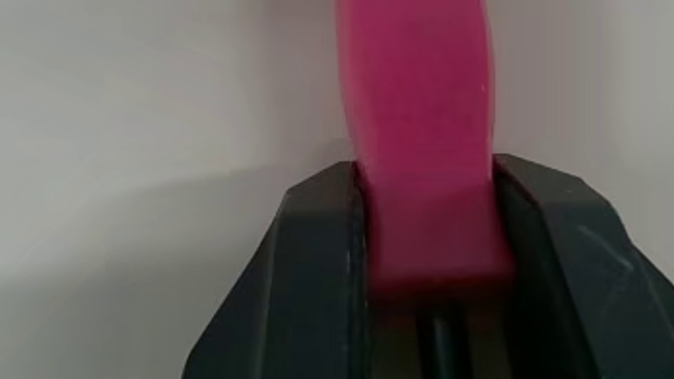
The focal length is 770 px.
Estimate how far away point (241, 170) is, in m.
0.105
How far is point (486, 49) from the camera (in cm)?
9.4
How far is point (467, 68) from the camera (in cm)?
9.3
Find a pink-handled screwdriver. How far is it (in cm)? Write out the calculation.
Position in the image: (412, 67)
Edge pixels: (361, 177), (490, 164)
Size in pixels = √((490 - 361)² + (177 - 164)²) = 130 px
Physical size ≈ 1.5 cm
Depth = focal length · physical size / size in pixels = 770 · 1.5 / 130 = 8.9 cm
